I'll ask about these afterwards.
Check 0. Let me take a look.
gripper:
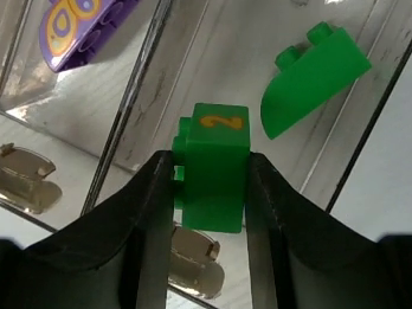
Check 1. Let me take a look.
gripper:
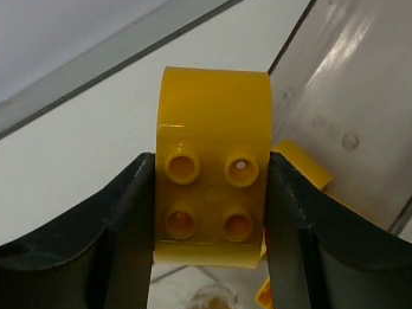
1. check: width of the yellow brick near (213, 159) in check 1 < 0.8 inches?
no
